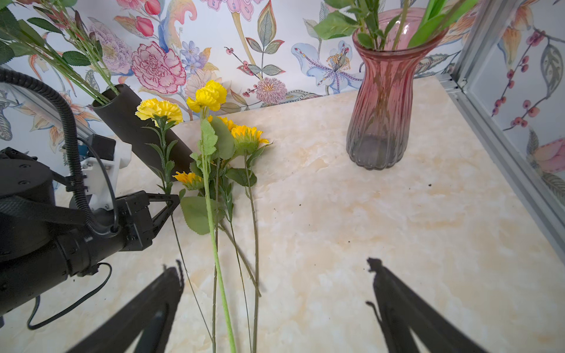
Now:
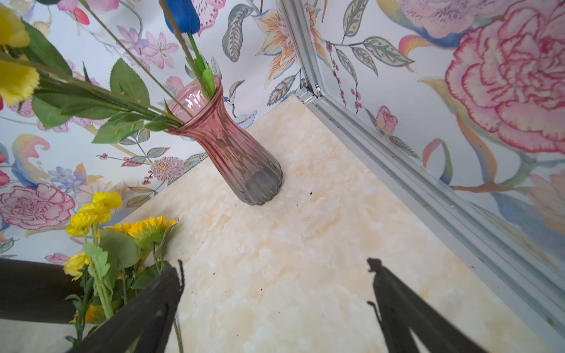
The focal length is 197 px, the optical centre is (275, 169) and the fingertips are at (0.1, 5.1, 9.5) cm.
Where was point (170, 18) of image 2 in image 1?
out of view
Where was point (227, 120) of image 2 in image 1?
[410, 72]
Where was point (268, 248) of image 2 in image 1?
[364, 210]
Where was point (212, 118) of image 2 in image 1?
[404, 63]
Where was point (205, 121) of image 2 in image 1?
[396, 62]
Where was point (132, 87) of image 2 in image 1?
out of view
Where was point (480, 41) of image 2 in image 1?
out of view
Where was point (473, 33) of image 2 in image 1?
out of view
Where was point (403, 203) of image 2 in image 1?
[552, 247]
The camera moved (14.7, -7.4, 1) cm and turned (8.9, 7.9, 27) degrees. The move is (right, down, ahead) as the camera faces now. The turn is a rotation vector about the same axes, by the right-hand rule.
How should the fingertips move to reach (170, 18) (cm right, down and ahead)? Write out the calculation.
Same point in image 1: out of view, so can't triangulate
Depth: about 19.2 cm
Right of the camera: about -10.3 cm
Down from the camera: about -13.7 cm
Offset = (right, down, depth) - fingertips = (-10.3, -13.7, 19.2) - (0.1, 5.1, 9.5) = (-10.4, -18.8, 9.7) cm
Would closing now pinch that exact spot? no
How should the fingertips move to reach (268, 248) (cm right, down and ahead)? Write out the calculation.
Same point in image 1: (364, 210)
Lens distortion: small
Corrected for the turn = (364, 210) rotated by (-8.9, -7.9, -27) degrees = (351, 200)
Disparity in x = 351 - 268 = 83 px
Pixels from centre = 351 - 275 = 76 px
Depth = (focal length * move right - pixels from centre * move ahead) / disparity = (197 * 14.7 - 76 * 1) / 83 = (2895.9 - 76) / 83 = 2819.9 / 83 = 34.0 cm
Right of the camera: about -1.3 cm
Down from the camera: about 12.7 cm
Offset = (right, down, depth) - fingertips = (-1.3, 12.7, 34.0) - (0.1, 5.1, 9.5) = (-1.4, 7.6, 24.5) cm
Would closing now pinch that exact spot? no
